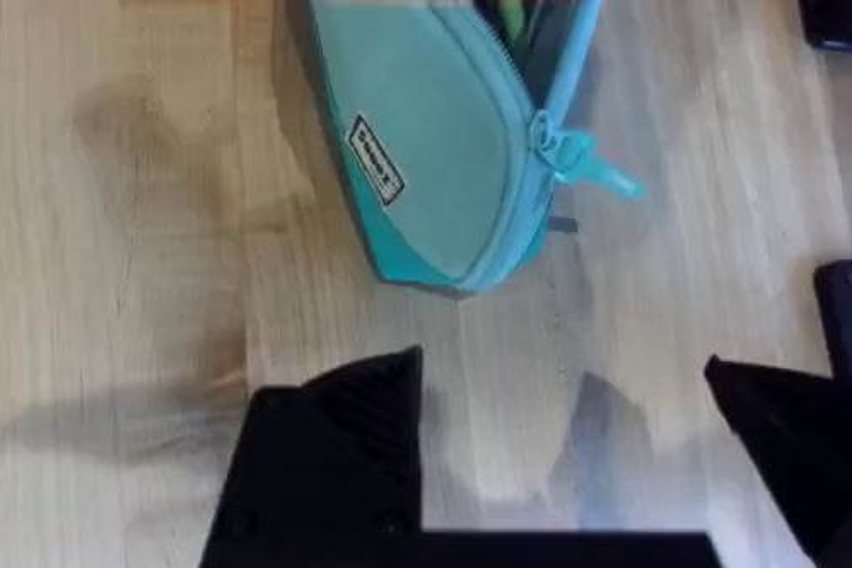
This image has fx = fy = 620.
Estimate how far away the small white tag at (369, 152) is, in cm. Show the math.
Actual span ≈ 3.2 cm
Edge pixels: (353, 125), (396, 197)
Span in pixels = √((396 - 353)² + (197 - 125)²) = 84 px
Depth = focal length · actual span / span in pixels = 620 · 3.2 / 84 = 23.6 cm
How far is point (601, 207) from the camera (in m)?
0.305
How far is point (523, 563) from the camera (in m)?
0.099
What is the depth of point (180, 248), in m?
0.256
